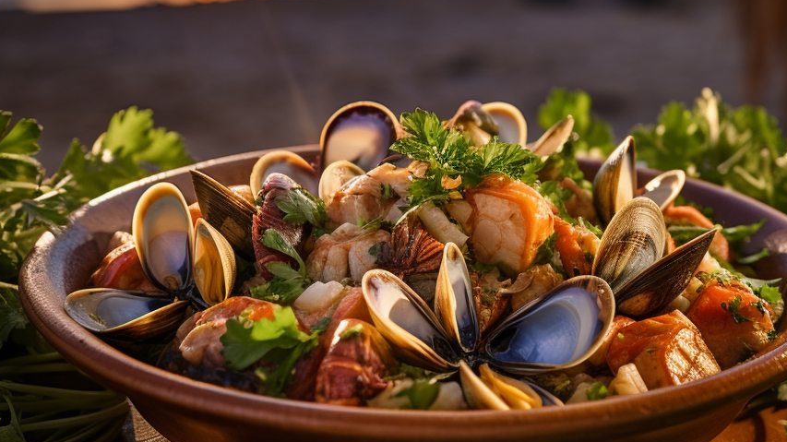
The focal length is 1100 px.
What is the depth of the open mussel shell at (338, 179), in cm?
47.6
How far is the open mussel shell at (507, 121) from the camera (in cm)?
55.4
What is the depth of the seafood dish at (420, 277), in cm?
41.6
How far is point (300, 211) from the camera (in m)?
0.437
